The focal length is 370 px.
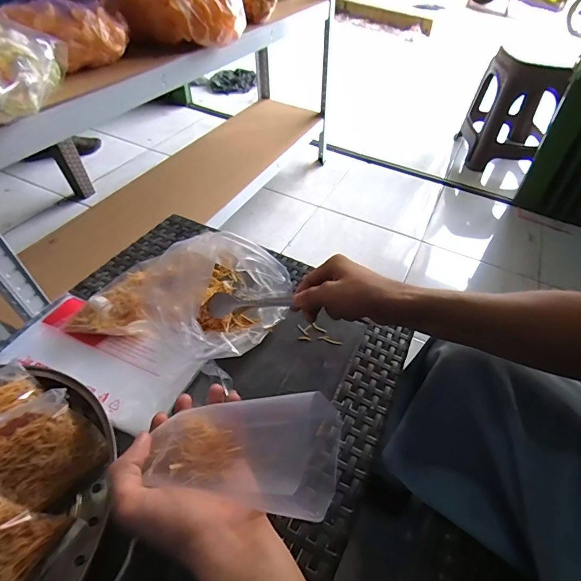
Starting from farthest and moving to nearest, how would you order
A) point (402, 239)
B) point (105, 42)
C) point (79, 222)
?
point (402, 239)
point (79, 222)
point (105, 42)

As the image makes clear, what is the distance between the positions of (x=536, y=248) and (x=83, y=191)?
65.89 inches

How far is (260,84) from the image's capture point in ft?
4.917

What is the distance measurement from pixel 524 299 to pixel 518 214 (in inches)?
50.15

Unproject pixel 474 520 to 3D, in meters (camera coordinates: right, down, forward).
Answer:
(0.222, 0.273, 0.449)

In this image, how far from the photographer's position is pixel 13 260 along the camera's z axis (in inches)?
23.94

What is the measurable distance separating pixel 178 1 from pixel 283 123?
735mm

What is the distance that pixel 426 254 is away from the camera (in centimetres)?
129.2

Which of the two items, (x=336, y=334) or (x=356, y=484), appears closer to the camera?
(x=356, y=484)

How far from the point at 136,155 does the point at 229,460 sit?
1.520m

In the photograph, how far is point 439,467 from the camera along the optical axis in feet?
1.537

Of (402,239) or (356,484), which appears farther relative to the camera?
(402,239)

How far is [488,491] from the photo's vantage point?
0.442 metres

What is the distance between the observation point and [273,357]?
477 millimetres

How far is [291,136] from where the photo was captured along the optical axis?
53.01 inches

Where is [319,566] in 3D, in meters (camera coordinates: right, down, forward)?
(0.029, 0.238, 0.349)

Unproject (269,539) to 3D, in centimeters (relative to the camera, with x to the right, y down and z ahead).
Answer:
(-1.2, 16.7, 27.5)

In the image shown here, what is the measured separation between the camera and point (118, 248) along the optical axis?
1.075 metres

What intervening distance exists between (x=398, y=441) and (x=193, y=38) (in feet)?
2.597

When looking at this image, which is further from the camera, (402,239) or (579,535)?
(402,239)

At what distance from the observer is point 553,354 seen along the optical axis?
0.341 metres

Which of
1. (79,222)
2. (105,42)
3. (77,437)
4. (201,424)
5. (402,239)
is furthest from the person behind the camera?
(402,239)

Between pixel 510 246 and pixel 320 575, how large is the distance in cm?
131.4
